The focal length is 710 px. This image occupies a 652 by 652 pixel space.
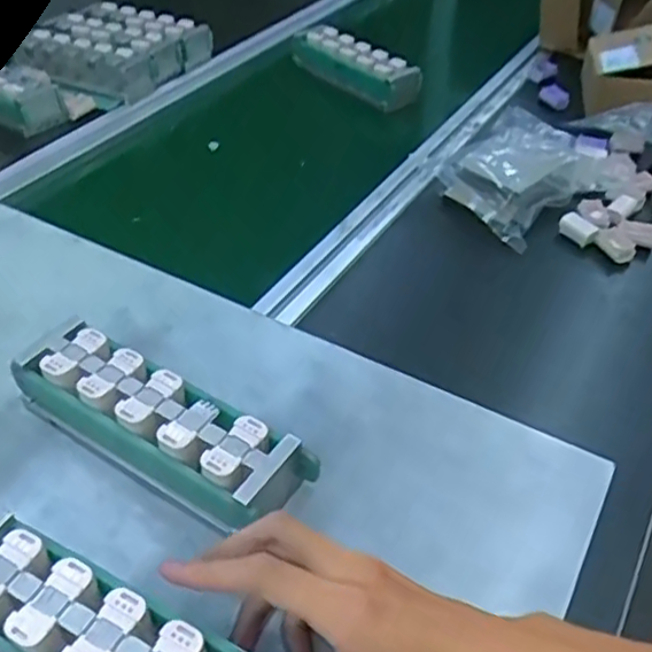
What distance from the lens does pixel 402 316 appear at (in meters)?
0.704

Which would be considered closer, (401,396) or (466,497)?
(466,497)

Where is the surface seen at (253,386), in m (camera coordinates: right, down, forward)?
(-0.053, 0.043, 0.509)

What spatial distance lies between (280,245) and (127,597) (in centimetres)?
55.3

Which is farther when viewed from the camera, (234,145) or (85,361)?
(234,145)

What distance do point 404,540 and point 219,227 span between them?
0.542 m

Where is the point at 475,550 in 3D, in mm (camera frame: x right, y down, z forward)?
(88, 132, 418)

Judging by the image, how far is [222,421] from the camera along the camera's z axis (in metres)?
0.436

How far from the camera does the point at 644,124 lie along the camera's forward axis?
0.788 meters

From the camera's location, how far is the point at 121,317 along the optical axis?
1.820 ft

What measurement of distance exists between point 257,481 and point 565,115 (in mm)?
720

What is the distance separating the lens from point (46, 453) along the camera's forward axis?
467 mm

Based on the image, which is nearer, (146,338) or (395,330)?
(146,338)

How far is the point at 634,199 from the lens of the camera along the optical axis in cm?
71.7

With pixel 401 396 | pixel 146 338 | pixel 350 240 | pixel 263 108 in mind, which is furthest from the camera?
pixel 263 108

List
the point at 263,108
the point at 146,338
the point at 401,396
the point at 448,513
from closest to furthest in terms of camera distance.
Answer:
1. the point at 448,513
2. the point at 401,396
3. the point at 146,338
4. the point at 263,108

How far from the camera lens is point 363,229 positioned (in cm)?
69.2

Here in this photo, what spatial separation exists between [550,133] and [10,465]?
24.45 inches

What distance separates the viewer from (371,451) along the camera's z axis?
457mm

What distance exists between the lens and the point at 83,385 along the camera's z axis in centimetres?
43.7

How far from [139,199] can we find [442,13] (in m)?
1.147

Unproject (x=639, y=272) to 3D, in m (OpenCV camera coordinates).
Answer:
(0.294, -0.050, 0.665)
